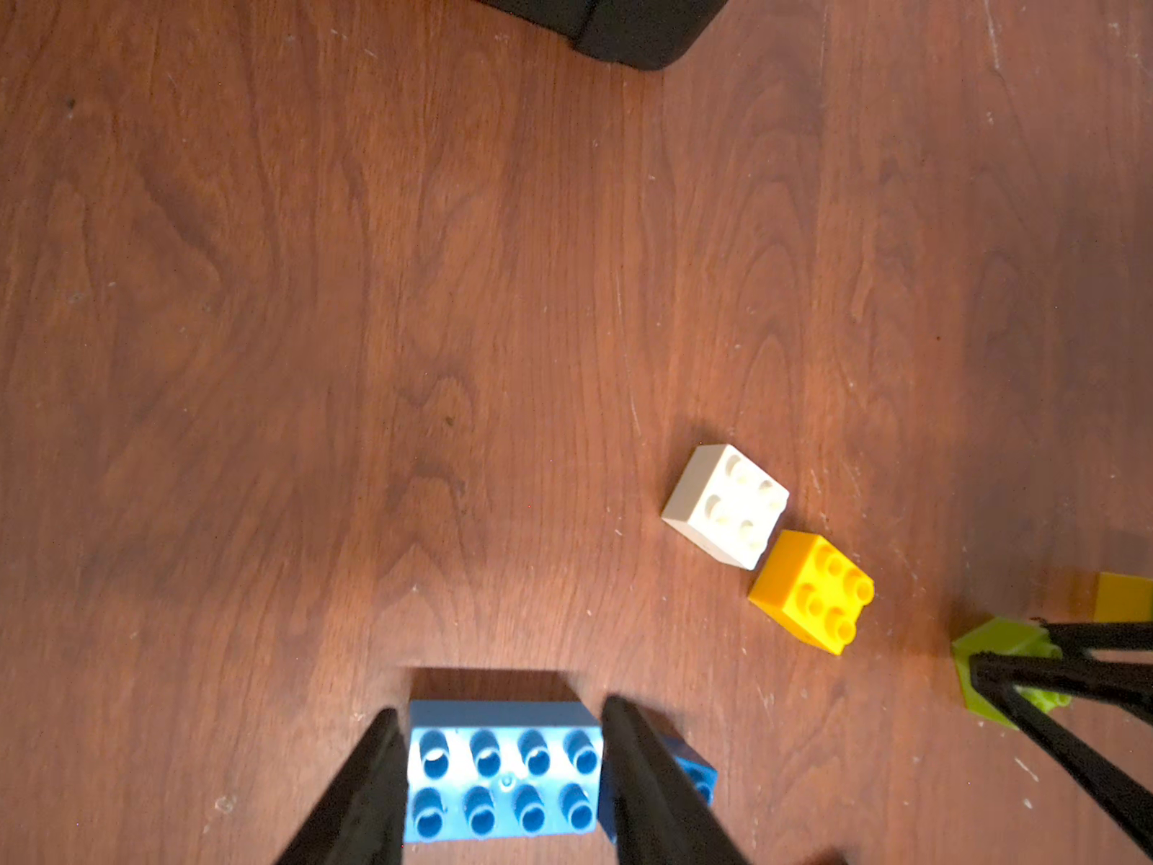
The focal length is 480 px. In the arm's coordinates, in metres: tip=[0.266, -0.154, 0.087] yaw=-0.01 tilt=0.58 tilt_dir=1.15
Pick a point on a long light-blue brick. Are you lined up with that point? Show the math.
Long light-blue brick: at (502, 771)
Where the gripper would land: (462, 604)
Error right in the picture ≈ 0.009 m
Error up in the picture ≈ -0.042 m
Picture right, in the arm's axes = (cos(yaw), sin(yaw)) = (cos(-0.01), sin(-0.01)) = (1.000, -0.010)
Picture up, in the arm's axes = (-sin(yaw), cos(yaw)) = (0.010, 1.000)
Move = error right × picture right + error up × picture up = 0.009 × (1.000, -0.010) + (-0.042) × (0.010, 1.000) = (0.009, -0.042) m
New position = tip + move = (0.266, -0.154) + (0.009, -0.042) = (0.275, -0.196) m
Length of the move = √(0.009² + (-0.042)²) = 0.043 m
Lined up (within 0.02 m)? 0.043 ≥ 0.02, so no
